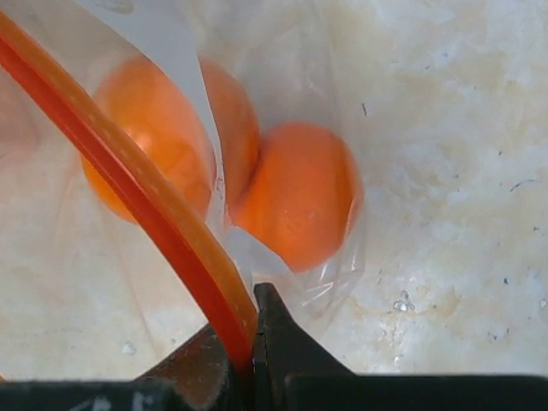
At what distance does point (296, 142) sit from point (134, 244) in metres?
0.119

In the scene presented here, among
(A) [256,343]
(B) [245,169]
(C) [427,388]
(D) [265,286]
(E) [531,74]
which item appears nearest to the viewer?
(C) [427,388]

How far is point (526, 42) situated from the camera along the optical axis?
28.3 cm

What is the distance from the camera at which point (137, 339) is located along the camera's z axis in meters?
0.297

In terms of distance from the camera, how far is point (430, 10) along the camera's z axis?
11.21 inches

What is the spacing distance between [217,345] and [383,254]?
0.691 ft

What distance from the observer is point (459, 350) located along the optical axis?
288 mm

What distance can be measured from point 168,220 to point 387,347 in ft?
0.755

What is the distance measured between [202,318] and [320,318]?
0.238 feet

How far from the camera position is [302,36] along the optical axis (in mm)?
288

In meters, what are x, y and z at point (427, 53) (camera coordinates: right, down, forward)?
(0.090, -0.089, 0.285)

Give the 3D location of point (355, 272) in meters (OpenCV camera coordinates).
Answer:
(0.049, 0.040, 0.290)

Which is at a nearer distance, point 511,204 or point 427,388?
point 427,388

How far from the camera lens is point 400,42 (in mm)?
286

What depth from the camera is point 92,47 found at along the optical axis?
0.305m

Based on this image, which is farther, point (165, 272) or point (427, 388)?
point (165, 272)

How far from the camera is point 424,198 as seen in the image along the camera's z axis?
0.287 meters

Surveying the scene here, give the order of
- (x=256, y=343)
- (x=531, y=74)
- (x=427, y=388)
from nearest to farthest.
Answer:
(x=427, y=388), (x=256, y=343), (x=531, y=74)

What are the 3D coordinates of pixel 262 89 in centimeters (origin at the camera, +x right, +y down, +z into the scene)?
(-0.7, -6.9, 29.0)

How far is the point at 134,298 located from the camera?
296mm

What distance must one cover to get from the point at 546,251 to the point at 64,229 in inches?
11.49

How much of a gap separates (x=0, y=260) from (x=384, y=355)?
247mm
